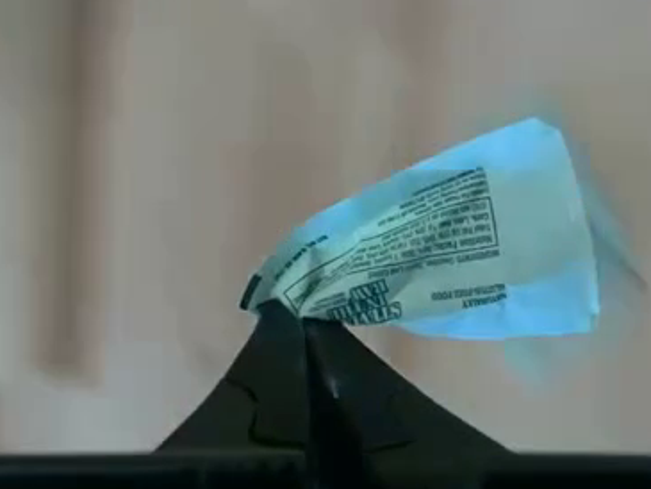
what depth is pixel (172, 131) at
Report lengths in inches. 6.8
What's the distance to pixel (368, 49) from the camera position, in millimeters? 174
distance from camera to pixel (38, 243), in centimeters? 17.3
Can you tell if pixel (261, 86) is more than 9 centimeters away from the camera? yes
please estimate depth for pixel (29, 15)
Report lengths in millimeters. 166
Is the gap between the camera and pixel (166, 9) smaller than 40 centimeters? yes
